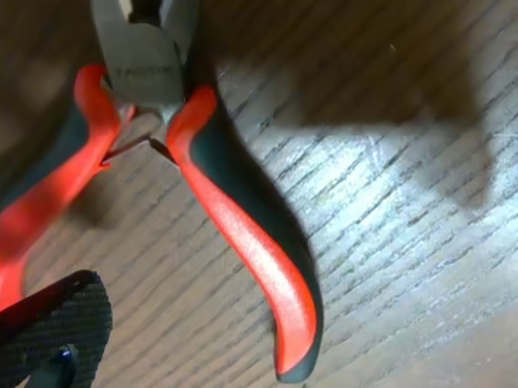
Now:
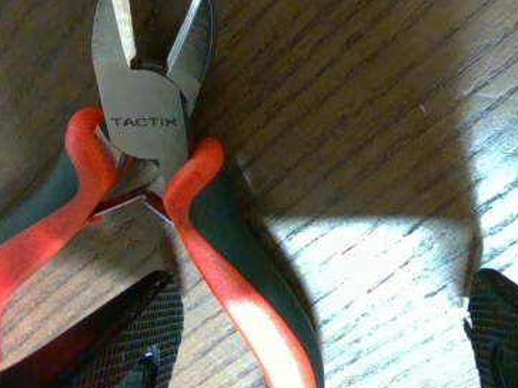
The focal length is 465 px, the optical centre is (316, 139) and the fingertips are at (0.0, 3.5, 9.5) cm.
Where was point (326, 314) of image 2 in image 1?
[320, 248]
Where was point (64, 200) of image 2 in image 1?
[77, 148]
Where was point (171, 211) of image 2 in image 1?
[175, 151]
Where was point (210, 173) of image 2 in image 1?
[205, 117]
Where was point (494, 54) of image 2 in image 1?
out of view
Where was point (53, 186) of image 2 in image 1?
[67, 135]
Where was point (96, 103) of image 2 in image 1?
[99, 57]
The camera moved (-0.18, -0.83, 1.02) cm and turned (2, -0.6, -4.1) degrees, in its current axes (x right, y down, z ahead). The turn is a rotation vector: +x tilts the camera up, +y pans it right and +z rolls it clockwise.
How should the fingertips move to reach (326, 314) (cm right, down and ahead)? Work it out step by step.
Same point in image 1: (320, 248)
Lens distortion: small
With the camera's turn undone = (320, 248) rotated by (-2, 0.6, 4.1) degrees = (316, 265)
Shift in y = 265 - 314 = -49 px
Pixels from centre = 265 - 139 = 126 px
Depth = (focal length × move down - pixels from centre × move ahead) / shift = (465 × (-0.83) - 126 × 1.02) / (-49) = (-385.95 - 128.52) / (-49) = -514.47 / (-49) = 10.5 cm
Right of the camera = (x - centre x) × depth / focal length = (326 - 316) × 10.5 / 465 = 0.2 cm
Down from the camera = (y - centre y) × depth / focal length = (314 - 139) × 10.5 / 465 = 4.0 cm
From the fingertips = (right, down, depth) - fingertips = (0.2, 4.0, 10.5) - (0.0, 3.5, 9.5) = (0.2, 0.5, 1.0) cm
Between the fingers? maybe
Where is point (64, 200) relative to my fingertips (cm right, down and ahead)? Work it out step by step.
Same point in image 1: (77, 148)
Lens distortion: small
With the camera's turn undone = (77, 148) rotated by (-2, 0.6, 4.1) degrees = (82, 147)
Shift in y = 147 - 200 = -53 px
Pixels from centre = 147 - 139 = 8 px
Depth = (focal length × move down - pixels from centre × move ahead) / shift = (465 × (-0.83) - 8 × 1.02) / (-53) = (-385.95 - 8.16) / (-53) = -394.11 / (-53) = 7.4 cm
Right of the camera = (x - centre x) × depth / focal length = (64 - 316) × 7.4 / 465 = -4.0 cm
Down from the camera = (y - centre y) × depth / focal length = (200 - 139) × 7.4 / 465 = 1.0 cm
From the fingertips = (right, down, depth) - fingertips = (-4.0, 1.0, 7.4) - (0.0, 3.5, 9.5) = (-4.0, -2.5, -2.1) cm
Between the fingers? no
